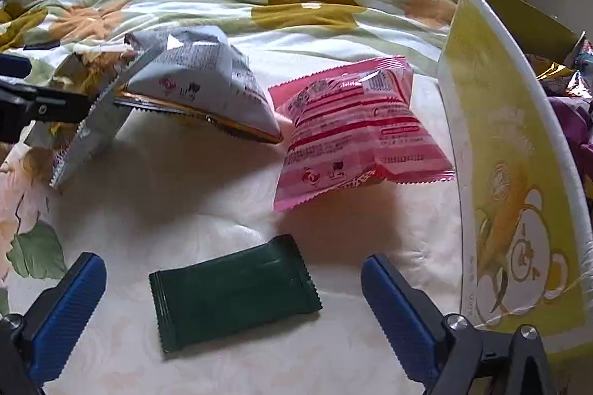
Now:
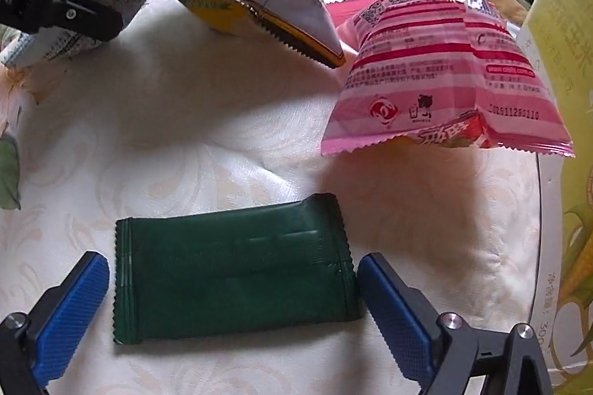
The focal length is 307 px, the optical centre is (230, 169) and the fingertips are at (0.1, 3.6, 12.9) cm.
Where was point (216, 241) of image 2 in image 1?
[218, 276]
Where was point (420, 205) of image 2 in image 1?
[353, 228]
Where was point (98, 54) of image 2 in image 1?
[104, 155]
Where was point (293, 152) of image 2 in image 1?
[257, 211]
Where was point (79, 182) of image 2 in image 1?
[114, 252]
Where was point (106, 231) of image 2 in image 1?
[142, 282]
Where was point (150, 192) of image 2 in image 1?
[168, 252]
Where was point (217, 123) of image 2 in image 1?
[203, 197]
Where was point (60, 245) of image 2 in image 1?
[109, 297]
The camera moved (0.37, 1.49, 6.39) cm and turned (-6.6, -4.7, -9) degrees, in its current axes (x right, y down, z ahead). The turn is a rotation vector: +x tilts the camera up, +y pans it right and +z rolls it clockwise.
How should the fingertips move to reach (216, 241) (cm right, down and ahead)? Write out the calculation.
Same point in image 1: (218, 276)
Lens distortion: too large to triangulate
Depth by eye ≈ 10.9 cm
Right of the camera = (x − centre x) × depth ÷ focal length = (216 − 230) × 10.9 ÷ 307 = -0.5 cm
Down from the camera = (y − centre y) × depth ÷ focal length = (241 − 169) × 10.9 ÷ 307 = 2.6 cm
From the fingertips = (right, down, depth) − fingertips = (-0.5, 2.6, 10.9) − (0.1, 3.6, 12.9) = (-0.6, -1.0, -2.0) cm
Is that point where the fingertips would close? maybe
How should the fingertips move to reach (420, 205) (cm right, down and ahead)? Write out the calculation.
Same point in image 1: (353, 228)
Lens distortion: too large to triangulate
Depth by eye ≈ 12.0 cm
Right of the camera ≈ 8.7 cm
Down from the camera ≈ 1.6 cm
From the fingertips = (right, down, depth) − fingertips = (8.7, 1.6, 12.0) − (0.1, 3.6, 12.9) = (8.6, -2.0, -0.9) cm
Is that point where the fingertips would close? no
